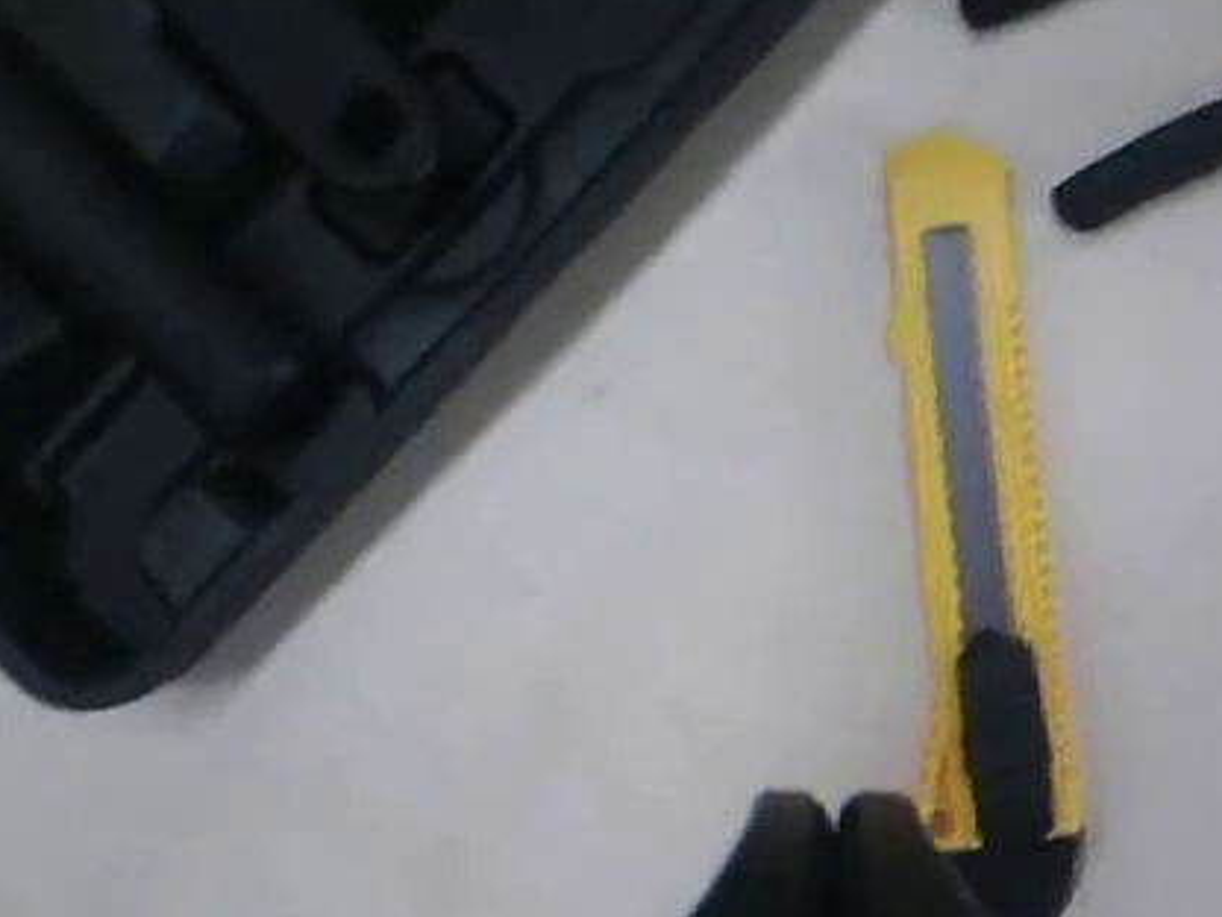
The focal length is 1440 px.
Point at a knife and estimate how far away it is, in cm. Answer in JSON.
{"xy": [985, 509], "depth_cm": 27.2}
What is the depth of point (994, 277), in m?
0.272
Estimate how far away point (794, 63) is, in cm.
27.8
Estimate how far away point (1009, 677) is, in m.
0.265
